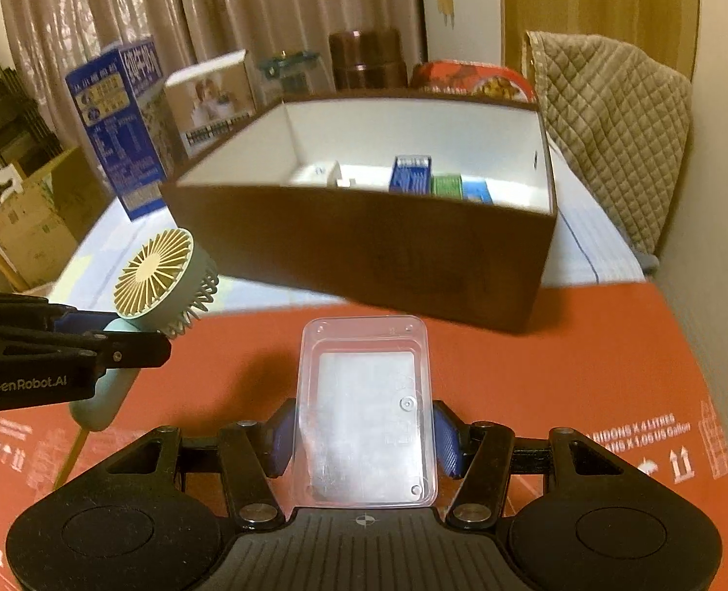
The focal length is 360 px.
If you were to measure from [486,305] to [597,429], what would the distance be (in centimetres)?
12.9

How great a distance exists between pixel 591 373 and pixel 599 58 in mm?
589

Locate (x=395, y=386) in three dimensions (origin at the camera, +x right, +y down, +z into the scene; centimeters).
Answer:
(1.2, 3.6, 14.0)

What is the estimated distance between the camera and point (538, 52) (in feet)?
1.522

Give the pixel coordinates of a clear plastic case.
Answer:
(366, 412)

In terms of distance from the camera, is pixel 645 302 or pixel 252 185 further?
pixel 645 302

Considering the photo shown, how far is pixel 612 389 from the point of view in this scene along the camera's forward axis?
0.232m

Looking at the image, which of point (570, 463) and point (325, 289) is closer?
point (570, 463)

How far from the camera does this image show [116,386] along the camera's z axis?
0.473 ft

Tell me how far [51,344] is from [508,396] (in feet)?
0.907

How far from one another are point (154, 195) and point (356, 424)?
20.90 inches

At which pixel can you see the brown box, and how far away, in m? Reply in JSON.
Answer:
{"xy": [366, 247], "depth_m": 0.269}

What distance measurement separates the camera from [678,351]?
0.239m

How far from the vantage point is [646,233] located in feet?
2.177

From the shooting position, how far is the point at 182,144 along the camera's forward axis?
56.9 cm

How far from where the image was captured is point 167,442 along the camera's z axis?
7.4 centimetres

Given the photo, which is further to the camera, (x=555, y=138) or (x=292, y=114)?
(x=555, y=138)

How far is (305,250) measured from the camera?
296 millimetres

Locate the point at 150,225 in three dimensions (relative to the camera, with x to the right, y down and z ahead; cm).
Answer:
(-32.6, -11.2, 48.6)
